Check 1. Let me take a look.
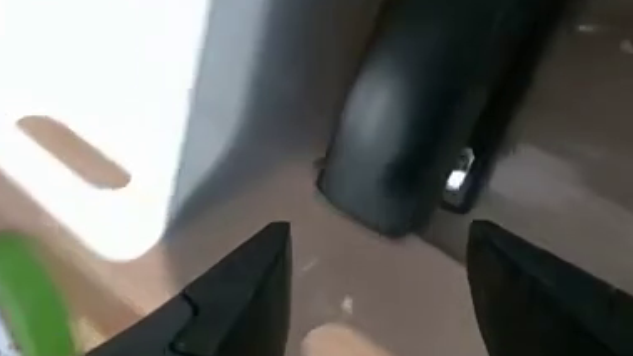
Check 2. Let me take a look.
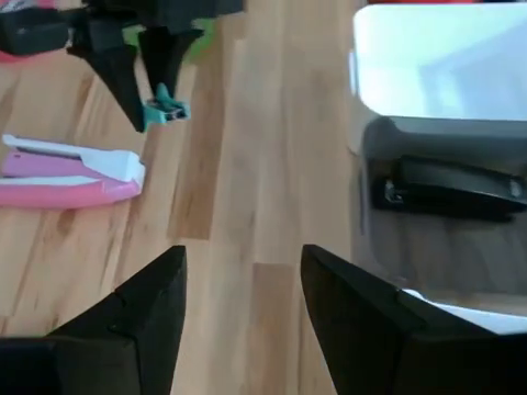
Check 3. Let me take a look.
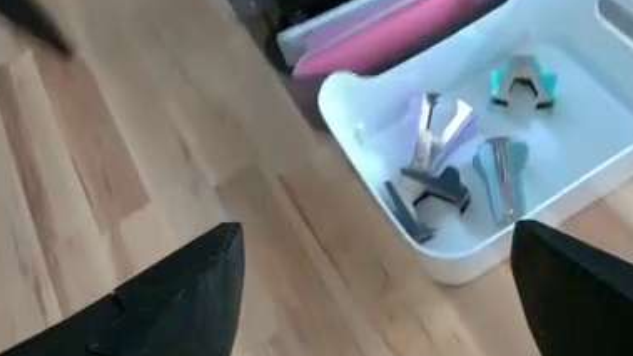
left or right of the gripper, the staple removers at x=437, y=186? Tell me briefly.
Right, no doubt.
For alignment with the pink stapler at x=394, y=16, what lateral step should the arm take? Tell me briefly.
Something like 3.1 cm right.
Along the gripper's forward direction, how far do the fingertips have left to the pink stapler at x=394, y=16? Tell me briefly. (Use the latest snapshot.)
29.2 cm ahead.
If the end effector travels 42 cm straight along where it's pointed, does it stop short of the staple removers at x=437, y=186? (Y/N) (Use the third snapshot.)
N
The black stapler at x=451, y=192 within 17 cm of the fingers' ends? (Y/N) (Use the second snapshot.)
N
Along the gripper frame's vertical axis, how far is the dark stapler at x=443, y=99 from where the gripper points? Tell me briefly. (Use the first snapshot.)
2.2 cm up.
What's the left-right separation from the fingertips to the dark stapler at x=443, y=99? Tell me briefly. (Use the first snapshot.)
Looks like 1.5 cm right.
